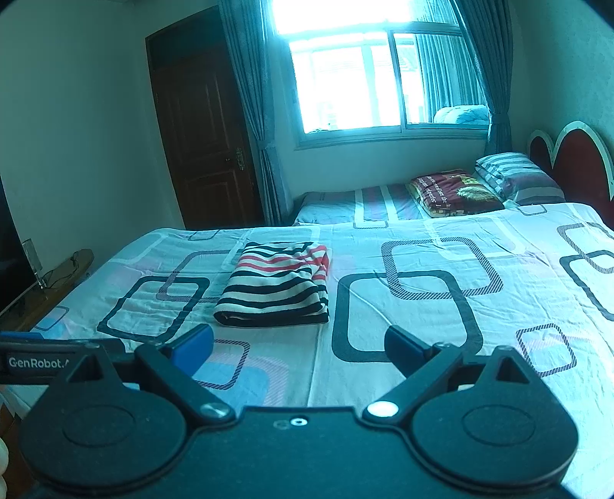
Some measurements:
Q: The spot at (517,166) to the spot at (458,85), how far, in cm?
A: 203
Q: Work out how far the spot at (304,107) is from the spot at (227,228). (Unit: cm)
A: 125
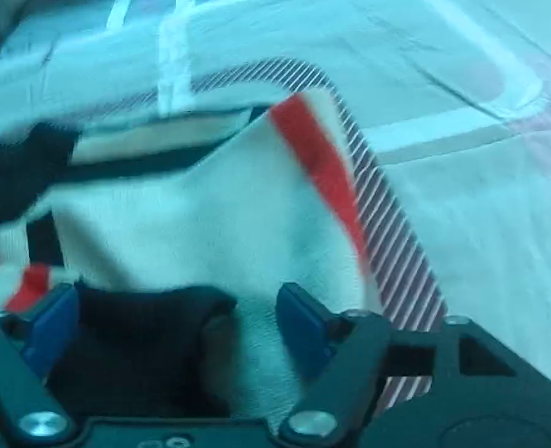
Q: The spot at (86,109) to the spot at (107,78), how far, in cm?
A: 4
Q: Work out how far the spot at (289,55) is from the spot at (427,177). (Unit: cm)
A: 15
